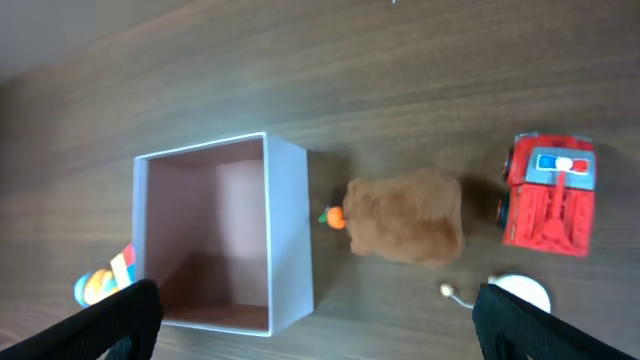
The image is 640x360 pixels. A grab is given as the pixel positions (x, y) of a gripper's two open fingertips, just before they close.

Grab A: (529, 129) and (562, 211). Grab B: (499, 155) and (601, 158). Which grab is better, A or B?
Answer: B

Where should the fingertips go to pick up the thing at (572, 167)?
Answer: [[492, 186], [598, 199]]

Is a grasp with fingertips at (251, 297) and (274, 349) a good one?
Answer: Yes

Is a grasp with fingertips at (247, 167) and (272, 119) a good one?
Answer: Yes

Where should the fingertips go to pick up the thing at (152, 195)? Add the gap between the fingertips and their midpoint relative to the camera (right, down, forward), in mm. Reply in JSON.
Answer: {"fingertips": [[222, 170], [228, 129]], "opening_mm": 49, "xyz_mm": [-108, -34, 383]}

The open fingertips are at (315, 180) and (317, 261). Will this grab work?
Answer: No

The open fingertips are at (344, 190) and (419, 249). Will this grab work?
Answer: No

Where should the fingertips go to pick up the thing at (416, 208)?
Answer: [[386, 172], [389, 269]]

